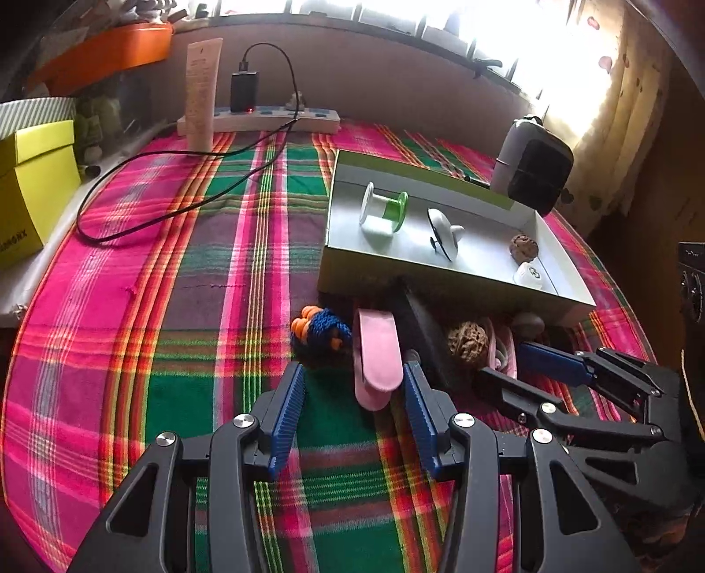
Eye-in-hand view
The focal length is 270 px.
Input: Figure out whether pixel (364, 299) or pixel (251, 218) is nearer the camera.
Output: pixel (364, 299)
Input: What's the distance from my viewpoint to pixel (512, 158)? Answer in meters.
Output: 0.269 m
Input: Need the camera-distance difference: pixel (271, 150) minus pixel (337, 194). Answer in meters.
Output: 0.053 m
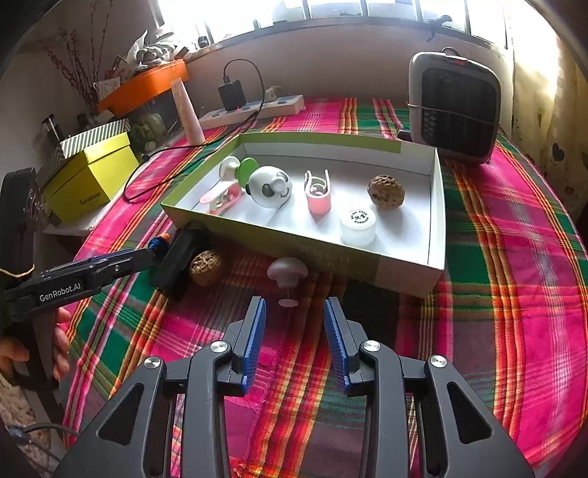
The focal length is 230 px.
Input: Figure out whether pixel (367, 181) or pixel (290, 56) is nearer the camera.
Output: pixel (367, 181)
Input: What's the distance from my viewpoint to pixel (269, 124)? Answer in meters.
Output: 0.378 m
Input: Need the camera-distance difference: pixel (149, 149) minus pixel (369, 144). Answer in meters.
Output: 0.275 m
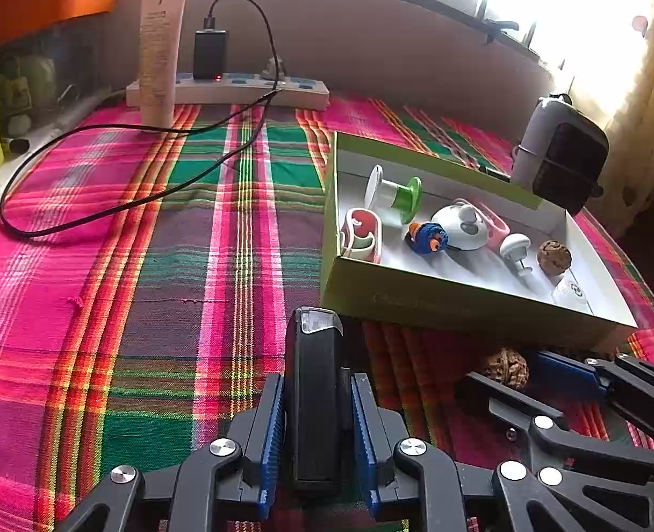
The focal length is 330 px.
Input: Figure out whether pixel (304, 269) or pixel (214, 297) is nearer the camera.
Output: pixel (214, 297)
Input: What's the distance from my viewpoint to pixel (493, 309)? Answer in meters.
Output: 0.150 m
